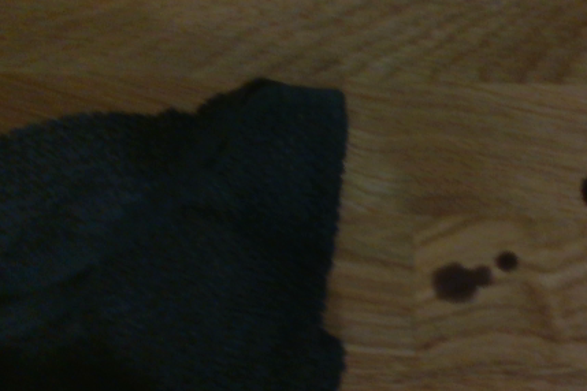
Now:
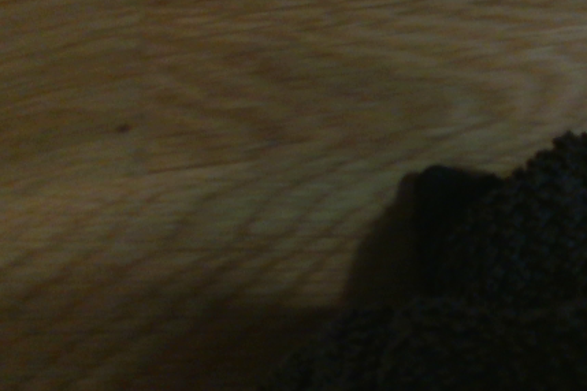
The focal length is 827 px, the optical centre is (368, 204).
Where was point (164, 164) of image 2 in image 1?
out of view
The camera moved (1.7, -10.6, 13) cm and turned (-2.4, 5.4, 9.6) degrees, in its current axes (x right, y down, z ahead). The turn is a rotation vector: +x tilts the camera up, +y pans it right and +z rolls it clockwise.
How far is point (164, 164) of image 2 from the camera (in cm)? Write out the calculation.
Same point in image 1: out of view, so can't triangulate
Depth by eye ≈ 18.9 cm
